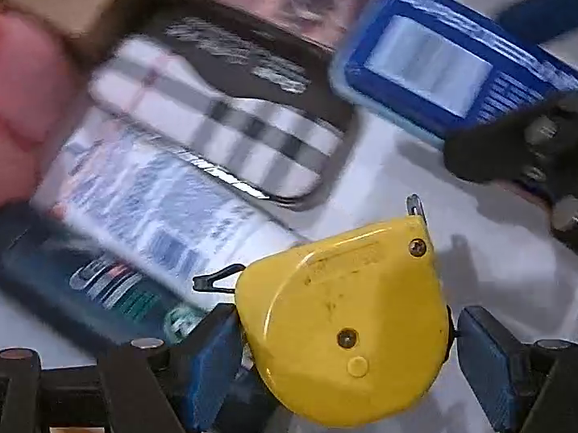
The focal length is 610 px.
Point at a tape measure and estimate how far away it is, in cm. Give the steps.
Location: (346, 322)
Endpoints: (255, 366), (442, 290)
Apparent size = sqrt((442 - 255)^2 + (366 - 290)^2) = 202 px
Actual size ≈ 4.4 cm
Depth = focal length * actual size / apparent size = 610 * 4.4 / 202 = 13.3 cm
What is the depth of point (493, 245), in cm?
23.8
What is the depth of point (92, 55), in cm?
23.5
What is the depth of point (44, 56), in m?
0.226
